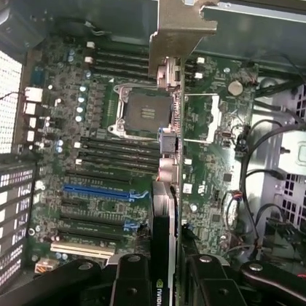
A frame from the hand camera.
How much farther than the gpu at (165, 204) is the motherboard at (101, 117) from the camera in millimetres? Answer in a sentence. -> Depth difference is 251 mm.
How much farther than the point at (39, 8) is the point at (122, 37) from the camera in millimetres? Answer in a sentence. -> Depth difference is 74 mm.
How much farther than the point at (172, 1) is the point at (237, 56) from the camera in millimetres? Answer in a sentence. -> Depth difference is 271 mm.
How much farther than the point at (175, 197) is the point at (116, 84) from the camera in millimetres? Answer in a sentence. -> Depth difference is 247 mm.
